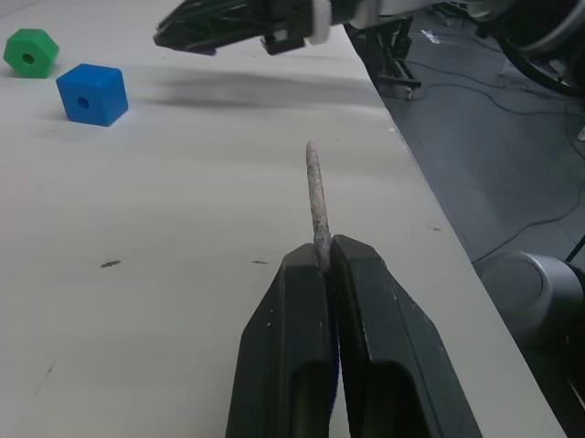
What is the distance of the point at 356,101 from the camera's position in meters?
0.31

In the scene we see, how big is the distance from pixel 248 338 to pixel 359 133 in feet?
0.73

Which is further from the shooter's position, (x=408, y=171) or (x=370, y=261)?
(x=408, y=171)

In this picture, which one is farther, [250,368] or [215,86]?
[215,86]

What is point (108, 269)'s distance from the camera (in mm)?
151

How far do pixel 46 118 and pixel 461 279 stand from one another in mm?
272

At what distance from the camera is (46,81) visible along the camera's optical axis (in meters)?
0.28

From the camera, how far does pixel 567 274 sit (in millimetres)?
329

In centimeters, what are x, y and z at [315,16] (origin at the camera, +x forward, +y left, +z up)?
(24.1, -1.6, 13.5)

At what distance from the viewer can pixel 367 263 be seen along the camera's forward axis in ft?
0.26

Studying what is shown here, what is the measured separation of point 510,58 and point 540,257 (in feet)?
0.61

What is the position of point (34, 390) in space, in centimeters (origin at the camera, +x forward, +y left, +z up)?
(11.2, 8.1, -5.4)

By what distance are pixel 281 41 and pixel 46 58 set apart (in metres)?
0.18

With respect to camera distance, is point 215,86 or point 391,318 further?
point 215,86

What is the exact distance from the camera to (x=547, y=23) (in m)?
0.23

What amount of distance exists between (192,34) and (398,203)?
17.3 cm

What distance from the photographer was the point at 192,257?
0.16 meters

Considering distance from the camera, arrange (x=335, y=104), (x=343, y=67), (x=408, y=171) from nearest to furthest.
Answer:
1. (x=408, y=171)
2. (x=335, y=104)
3. (x=343, y=67)

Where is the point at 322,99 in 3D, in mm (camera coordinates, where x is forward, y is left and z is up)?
(308, -26, 102)

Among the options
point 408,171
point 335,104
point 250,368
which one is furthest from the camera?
point 335,104

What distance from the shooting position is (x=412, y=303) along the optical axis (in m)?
0.07

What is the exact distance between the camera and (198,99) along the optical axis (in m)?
0.28

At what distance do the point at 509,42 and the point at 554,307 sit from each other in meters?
0.23
